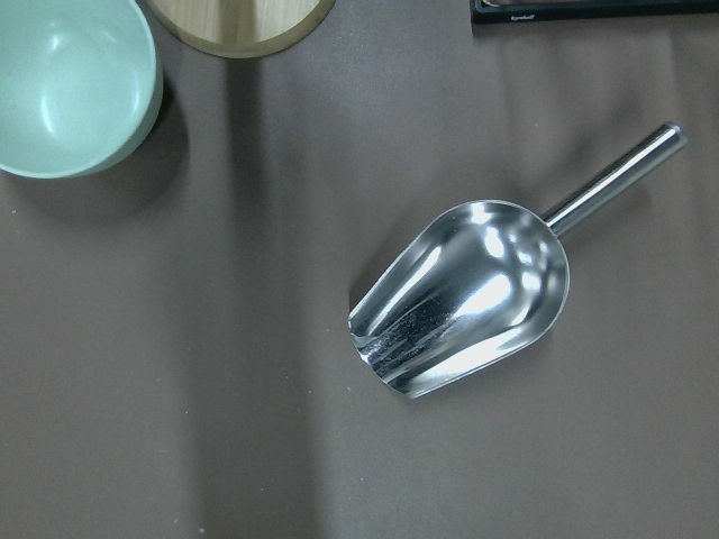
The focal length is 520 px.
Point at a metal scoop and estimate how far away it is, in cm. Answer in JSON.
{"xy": [478, 286], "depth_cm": 33.9}
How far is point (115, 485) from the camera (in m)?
0.36
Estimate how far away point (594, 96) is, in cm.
35.9
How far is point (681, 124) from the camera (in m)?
0.36
